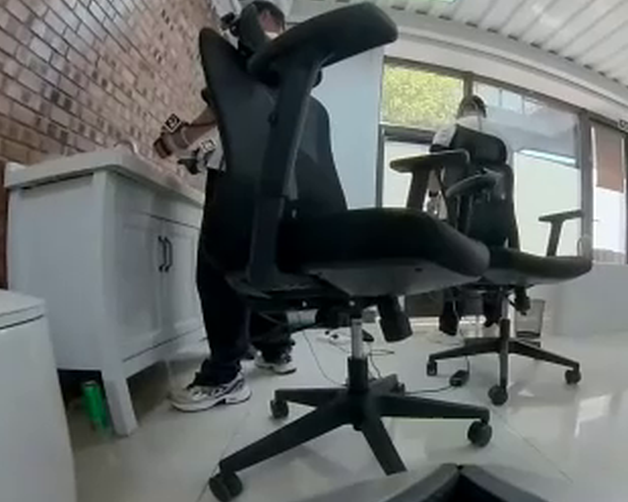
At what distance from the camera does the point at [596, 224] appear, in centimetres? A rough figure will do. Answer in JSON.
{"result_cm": 273}
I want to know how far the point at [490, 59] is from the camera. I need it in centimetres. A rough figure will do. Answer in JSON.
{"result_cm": 265}
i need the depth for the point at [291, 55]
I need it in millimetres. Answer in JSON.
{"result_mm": 464}
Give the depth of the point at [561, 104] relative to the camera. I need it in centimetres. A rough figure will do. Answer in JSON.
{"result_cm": 286}
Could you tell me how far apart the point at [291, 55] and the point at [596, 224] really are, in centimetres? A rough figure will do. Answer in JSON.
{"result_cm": 410}
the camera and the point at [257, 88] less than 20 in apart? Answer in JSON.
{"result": false}
